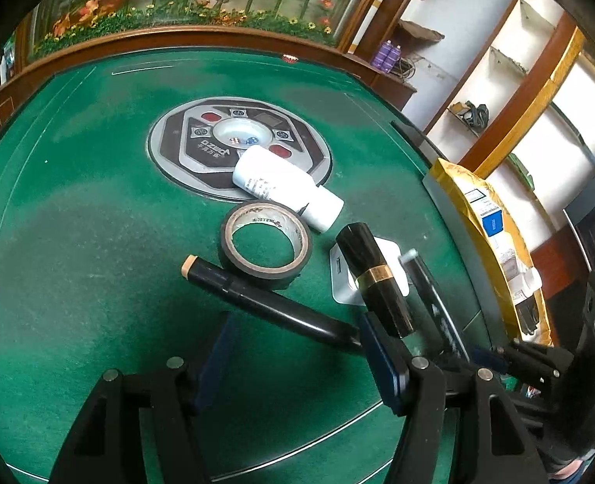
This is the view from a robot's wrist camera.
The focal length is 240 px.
Prompt: Camera distance of the spot at (x=350, y=354)? Use inches. Return JSON.
Response: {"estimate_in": 5.1}

Prompt: Camera distance of the spot at (x=347, y=206)? Use inches. Return JSON.
Response: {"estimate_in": 8.0}

Prompt: Camera distance of the spot at (x=131, y=342)? Use inches. Return JSON.
Response: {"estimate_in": 3.6}

Prompt: Camera distance of the spot at (x=334, y=263)? Use inches. Return JSON.
Response: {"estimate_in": 6.1}

Prompt: Camera distance of the spot at (x=387, y=374)? Use inches. Return JSON.
Response: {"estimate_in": 2.8}

Prompt: Camera distance of the spot at (x=283, y=358)? Use inches. Return JSON.
Response: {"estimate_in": 4.6}

Prompt: How far from the camera would you say the spot at (x=336, y=410) is? Use inches. Return JSON.
Response: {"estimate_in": 4.2}

Prompt: How long would a straight line from the spot at (x=283, y=358) to the spot at (x=347, y=206) be? Use inches. Return JSON.
Response: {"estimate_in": 5.4}

